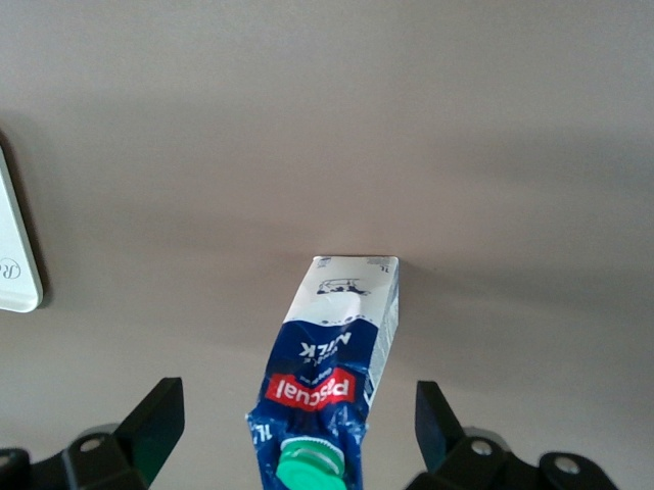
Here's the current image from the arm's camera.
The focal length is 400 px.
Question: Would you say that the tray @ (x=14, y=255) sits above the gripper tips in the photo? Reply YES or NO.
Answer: YES

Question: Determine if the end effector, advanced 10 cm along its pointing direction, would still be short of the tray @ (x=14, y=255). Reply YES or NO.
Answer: YES

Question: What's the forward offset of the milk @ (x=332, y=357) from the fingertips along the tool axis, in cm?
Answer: 5.2

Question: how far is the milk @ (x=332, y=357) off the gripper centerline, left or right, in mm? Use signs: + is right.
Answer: 13

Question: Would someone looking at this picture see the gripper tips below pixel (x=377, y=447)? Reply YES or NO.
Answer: NO

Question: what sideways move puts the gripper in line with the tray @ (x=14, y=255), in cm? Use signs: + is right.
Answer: -33.6

